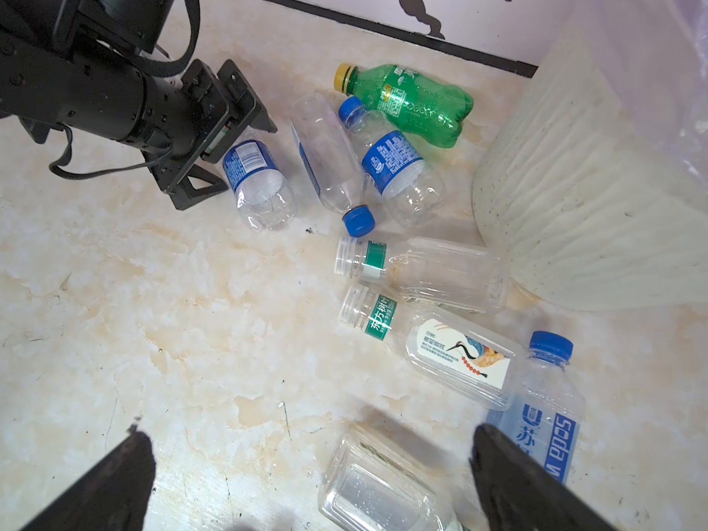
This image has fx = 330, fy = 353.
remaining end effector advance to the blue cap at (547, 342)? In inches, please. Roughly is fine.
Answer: 7 in
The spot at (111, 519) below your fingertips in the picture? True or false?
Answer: true
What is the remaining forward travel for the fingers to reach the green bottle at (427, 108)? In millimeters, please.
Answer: 333 mm
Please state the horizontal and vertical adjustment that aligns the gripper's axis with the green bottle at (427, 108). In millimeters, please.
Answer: right by 134 mm, up by 62 mm
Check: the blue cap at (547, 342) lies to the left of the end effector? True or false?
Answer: false
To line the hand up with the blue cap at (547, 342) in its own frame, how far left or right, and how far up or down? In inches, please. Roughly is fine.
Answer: right by 9 in, down by 5 in
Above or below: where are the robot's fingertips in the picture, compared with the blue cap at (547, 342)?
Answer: below
